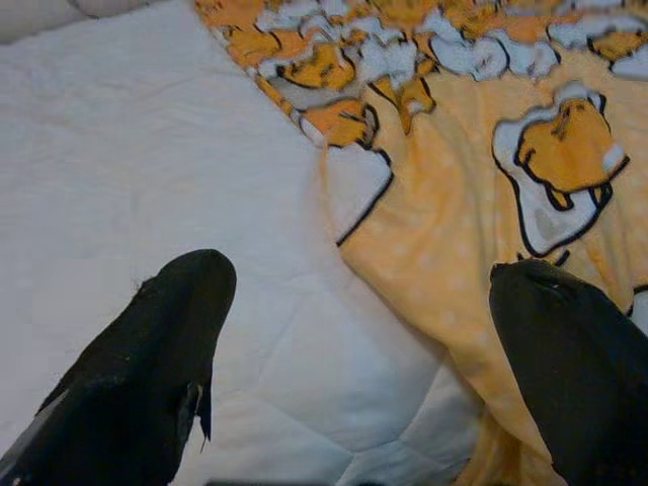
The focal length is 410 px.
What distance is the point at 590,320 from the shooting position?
7.1 cm

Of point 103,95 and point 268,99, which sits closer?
point 268,99

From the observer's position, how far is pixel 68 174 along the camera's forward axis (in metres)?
0.527

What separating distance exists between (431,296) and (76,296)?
1.029 feet

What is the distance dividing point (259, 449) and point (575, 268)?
0.270m

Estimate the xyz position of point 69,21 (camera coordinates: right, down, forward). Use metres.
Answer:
(-0.624, -0.542, 0.994)

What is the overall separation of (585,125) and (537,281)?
1.351 feet

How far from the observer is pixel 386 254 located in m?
0.322

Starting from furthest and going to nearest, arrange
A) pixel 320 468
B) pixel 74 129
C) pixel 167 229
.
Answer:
pixel 74 129 → pixel 167 229 → pixel 320 468

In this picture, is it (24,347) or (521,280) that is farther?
(24,347)

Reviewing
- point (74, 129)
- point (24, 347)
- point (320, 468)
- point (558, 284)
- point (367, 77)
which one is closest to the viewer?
point (558, 284)

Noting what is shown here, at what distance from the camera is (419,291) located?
30.1 cm

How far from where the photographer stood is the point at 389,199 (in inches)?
13.68

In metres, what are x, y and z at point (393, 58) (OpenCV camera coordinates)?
(0.094, -0.271, 0.596)

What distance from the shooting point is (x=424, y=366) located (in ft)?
1.053

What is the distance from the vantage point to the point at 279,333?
33.1cm

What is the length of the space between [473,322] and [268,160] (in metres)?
0.310

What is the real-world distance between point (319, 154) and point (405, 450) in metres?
0.321

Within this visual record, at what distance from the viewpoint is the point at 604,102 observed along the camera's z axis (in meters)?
0.460

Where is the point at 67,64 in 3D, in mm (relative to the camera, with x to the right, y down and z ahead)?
(-515, -360, 814)

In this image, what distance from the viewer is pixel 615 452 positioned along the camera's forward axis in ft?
0.202

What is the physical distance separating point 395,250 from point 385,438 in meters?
0.142

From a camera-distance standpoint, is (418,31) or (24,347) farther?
(418,31)
